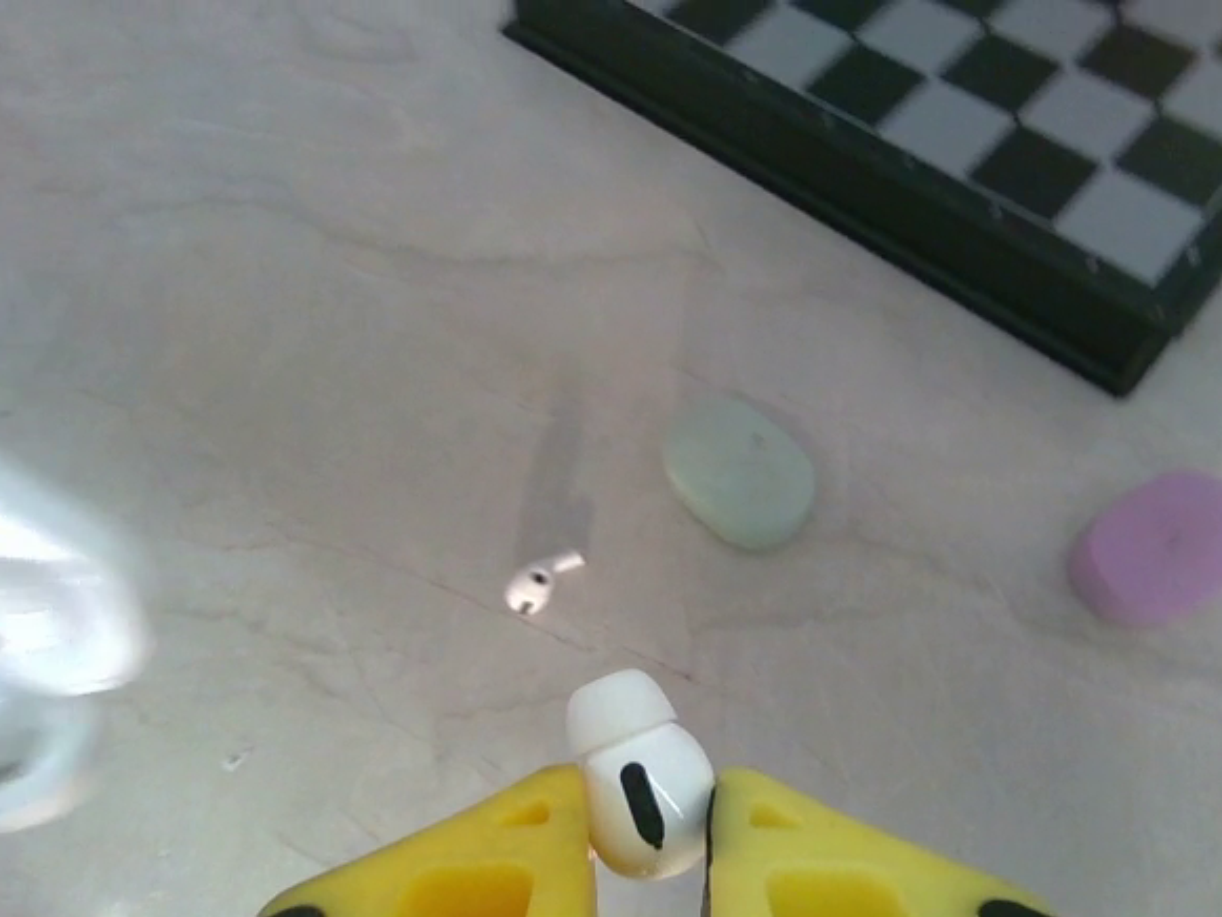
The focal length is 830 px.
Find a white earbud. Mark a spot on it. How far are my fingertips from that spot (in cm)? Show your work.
Where the fingertips would meet: pixel (649, 819), depth ~ 9.3 cm
White earbud: pixel (648, 772), depth ~ 8.5 cm
Ahead = object depth - fingertip depth = 8.5 - 9.3 = -0.8 cm
Right of the fingertips ~ 0.0 cm
Down from the fingertips ~ -0.8 cm
Total distance = sqrt(ahead**2 + right**2 + down**2) = sqrt((-0.8)**2 + 0.0**2 + (-0.8)**2) = 1.1 cm
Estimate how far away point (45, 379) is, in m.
0.358
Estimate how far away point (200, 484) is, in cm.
33.1
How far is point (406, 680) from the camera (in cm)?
29.2
